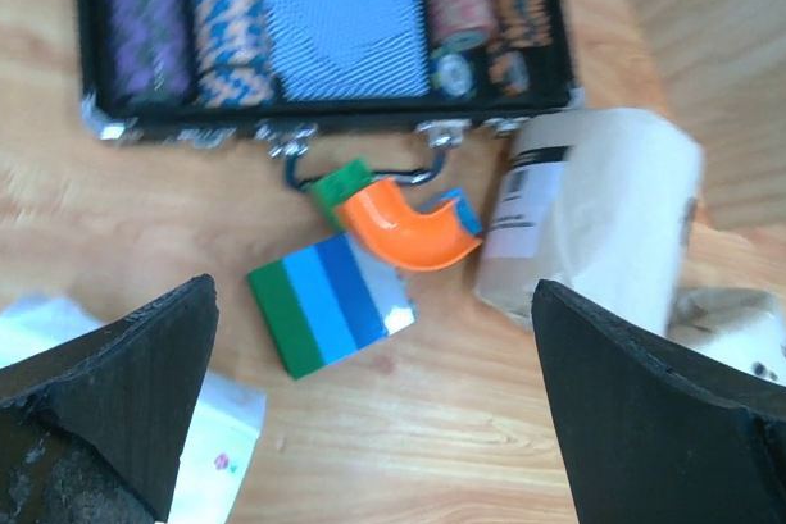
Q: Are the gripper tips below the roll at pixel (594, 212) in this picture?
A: yes
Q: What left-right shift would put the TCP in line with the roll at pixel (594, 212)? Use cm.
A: 11 to the right
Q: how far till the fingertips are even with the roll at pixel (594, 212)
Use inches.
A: 4
